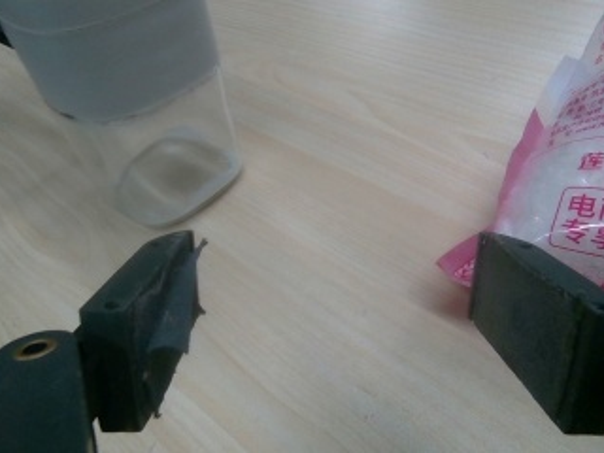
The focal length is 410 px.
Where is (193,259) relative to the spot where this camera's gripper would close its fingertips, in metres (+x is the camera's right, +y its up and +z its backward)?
(-0.034, -0.002, 0.011)

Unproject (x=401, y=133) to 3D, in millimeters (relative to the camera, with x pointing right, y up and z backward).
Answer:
(61, 57, -253)

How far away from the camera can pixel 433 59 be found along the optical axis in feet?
1.010

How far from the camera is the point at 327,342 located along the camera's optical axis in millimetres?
168

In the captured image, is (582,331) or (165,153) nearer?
(582,331)

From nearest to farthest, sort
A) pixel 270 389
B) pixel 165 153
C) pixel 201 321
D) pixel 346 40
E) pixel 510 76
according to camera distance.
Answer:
pixel 270 389 < pixel 201 321 < pixel 165 153 < pixel 510 76 < pixel 346 40

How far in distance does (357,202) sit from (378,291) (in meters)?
0.055

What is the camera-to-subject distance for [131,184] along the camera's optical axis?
24.6 cm

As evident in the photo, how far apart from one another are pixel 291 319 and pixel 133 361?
114 mm

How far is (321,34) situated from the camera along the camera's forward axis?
0.352 m

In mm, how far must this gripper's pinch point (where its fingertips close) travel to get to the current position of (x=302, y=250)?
89

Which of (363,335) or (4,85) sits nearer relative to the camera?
(363,335)

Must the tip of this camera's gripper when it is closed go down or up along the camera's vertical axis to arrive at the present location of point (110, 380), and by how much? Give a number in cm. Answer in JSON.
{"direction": "down", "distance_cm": 1.9}

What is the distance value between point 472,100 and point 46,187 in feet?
0.908

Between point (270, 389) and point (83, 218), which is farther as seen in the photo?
point (83, 218)

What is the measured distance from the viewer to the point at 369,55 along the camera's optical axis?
12.64 inches

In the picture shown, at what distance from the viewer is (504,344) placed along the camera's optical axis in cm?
8.7

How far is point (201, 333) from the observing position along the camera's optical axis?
0.176 meters

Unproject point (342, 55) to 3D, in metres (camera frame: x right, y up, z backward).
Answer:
(0.032, 0.136, -0.325)

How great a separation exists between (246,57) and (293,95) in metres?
0.075

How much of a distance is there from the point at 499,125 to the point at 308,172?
12.0 centimetres

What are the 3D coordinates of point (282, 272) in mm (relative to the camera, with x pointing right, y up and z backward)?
(-9, -22, -193)

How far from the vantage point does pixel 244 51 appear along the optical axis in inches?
13.57

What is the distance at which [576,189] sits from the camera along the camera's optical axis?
0.494 ft

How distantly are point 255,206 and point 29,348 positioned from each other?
163 millimetres

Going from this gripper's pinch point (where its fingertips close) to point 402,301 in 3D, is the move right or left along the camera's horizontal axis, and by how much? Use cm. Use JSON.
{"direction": "right", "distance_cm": 3.7}

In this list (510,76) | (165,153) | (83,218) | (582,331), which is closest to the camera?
(582,331)
